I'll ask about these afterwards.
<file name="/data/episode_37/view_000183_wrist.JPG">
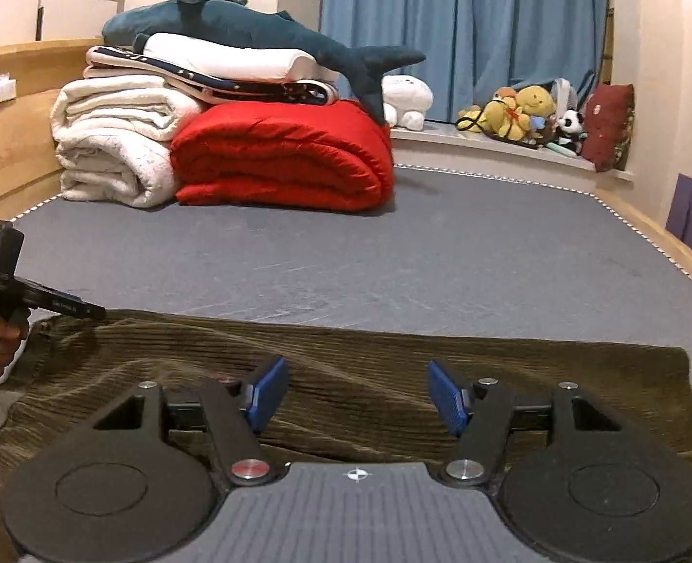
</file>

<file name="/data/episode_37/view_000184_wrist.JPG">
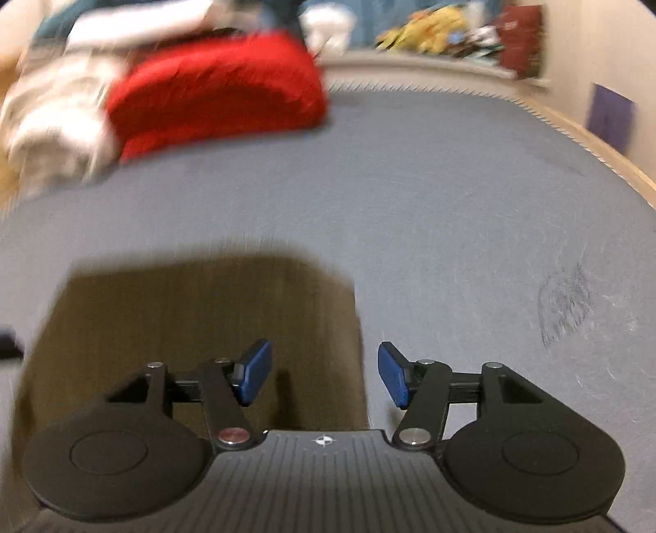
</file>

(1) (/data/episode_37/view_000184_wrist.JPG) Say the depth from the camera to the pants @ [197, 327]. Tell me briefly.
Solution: The pants @ [197, 327] appear at a camera distance of 195 mm.
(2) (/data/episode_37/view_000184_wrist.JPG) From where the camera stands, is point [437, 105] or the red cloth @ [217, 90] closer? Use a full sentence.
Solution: Of point [437, 105] and the red cloth @ [217, 90], the one in front from the camera's view is the red cloth @ [217, 90].
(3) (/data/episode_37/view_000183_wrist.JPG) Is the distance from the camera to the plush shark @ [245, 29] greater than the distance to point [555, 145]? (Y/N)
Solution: N.
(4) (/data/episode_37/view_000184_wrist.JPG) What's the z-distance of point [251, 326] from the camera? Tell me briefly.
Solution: The camera depth at point [251, 326] is 192 mm.
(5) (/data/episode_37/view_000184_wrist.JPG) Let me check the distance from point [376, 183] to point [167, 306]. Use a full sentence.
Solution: The segment joining point [376, 183] and point [167, 306] has a length of 383 mm.
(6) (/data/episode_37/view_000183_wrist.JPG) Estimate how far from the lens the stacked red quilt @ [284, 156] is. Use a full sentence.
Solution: The distance between the lens and the stacked red quilt @ [284, 156] is 808 mm.
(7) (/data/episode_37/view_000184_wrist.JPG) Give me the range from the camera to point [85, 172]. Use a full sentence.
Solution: Relative to the camera, point [85, 172] sits at a depth of 645 mm.
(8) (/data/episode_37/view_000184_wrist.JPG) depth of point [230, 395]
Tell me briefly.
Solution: The z-distance from the camera to point [230, 395] is 75 mm.
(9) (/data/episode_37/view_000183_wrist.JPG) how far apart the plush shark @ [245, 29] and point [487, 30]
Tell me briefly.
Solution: From the plush shark @ [245, 29] to point [487, 30] it is 1364 mm.
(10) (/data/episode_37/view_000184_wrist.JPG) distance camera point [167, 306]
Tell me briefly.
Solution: Looking through the camera, point [167, 306] is about 203 mm away.
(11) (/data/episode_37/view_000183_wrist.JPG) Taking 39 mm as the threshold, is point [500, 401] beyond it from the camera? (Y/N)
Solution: Y.
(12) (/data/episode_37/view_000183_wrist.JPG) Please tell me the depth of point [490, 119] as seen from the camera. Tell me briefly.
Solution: The camera depth at point [490, 119] is 1343 mm.
